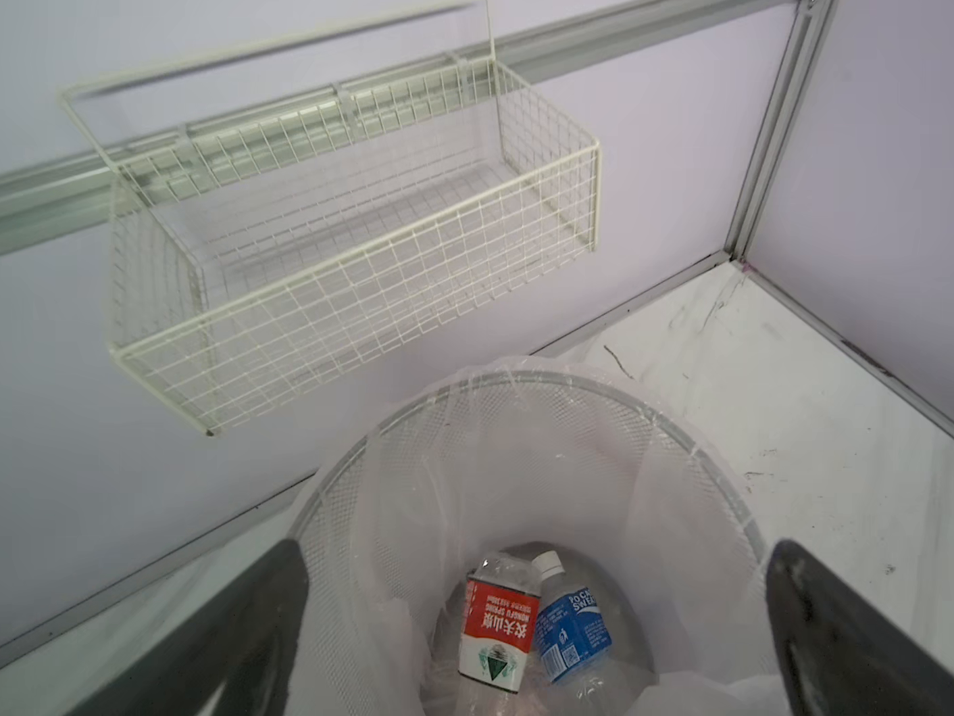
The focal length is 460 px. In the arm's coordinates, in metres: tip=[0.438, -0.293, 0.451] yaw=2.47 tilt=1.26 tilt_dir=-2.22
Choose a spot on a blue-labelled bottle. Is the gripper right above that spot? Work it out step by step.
Blue-labelled bottle: at (571, 633)
Where the gripper would land: below the picture
Offset right in the picture ~ 0.013 m
Offset up in the picture ~ 0.066 m
Picture right, in the arm's axes = (cos(yaw), sin(yaw)) = (cos(2.47), sin(2.47)) = (-0.783, 0.622)
Picture up, in the arm's axes = (-sin(yaw), cos(yaw)) = (-0.622, -0.783)
Move = offset right * picture right + offset up * picture up = 0.013 * (-0.783, 0.622) + 0.066 * (-0.622, -0.783) = (-0.051, -0.044) m
New position = tip + move = (0.438, -0.293) + (-0.051, -0.044) = (0.387, -0.337) m
Distance to move = sqrt((-0.051)**2 + (-0.044)**2) = 0.067 m
Lined up (within 0.02 m)? 0.067 >= 0.02, so no
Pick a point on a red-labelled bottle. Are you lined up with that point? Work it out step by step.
Red-labelled bottle: at (497, 626)
Where the gripper would land: below the picture
Offset right in the picture ~ -0.050 m
Offset up in the picture ~ 0.070 m
Picture right, in the arm's axes = (cos(yaw), sin(yaw)) = (cos(2.47), sin(2.47)) = (-0.783, 0.622)
Picture up, in the arm's axes = (-sin(yaw), cos(yaw)) = (-0.622, -0.783)
Move = offset right * picture right + offset up * picture up = -0.050 * (-0.783, 0.622) + 0.070 * (-0.622, -0.783) = (-0.004, -0.086) m
New position = tip + move = (0.438, -0.293) + (-0.004, -0.086) = (0.434, -0.379) m
Distance to move = sqrt((-0.004)**2 + (-0.086)**2) = 0.086 m
Lined up (within 0.02 m)? 0.086 >= 0.02, so no
